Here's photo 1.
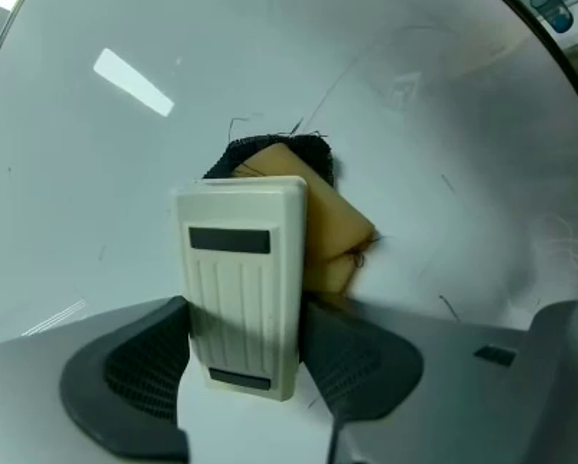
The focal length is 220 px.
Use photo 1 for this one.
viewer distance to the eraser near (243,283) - 80 mm
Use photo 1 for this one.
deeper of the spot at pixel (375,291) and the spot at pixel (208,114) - the spot at pixel (375,291)
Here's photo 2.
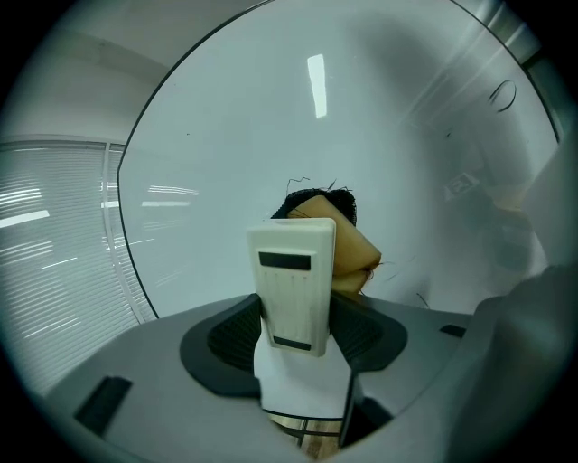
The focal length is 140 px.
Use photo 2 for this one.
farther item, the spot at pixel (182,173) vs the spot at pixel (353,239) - the spot at pixel (182,173)
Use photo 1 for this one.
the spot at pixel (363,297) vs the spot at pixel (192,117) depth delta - 35 mm
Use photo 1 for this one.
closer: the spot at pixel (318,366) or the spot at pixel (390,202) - the spot at pixel (318,366)
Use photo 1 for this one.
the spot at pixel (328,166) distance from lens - 94 mm
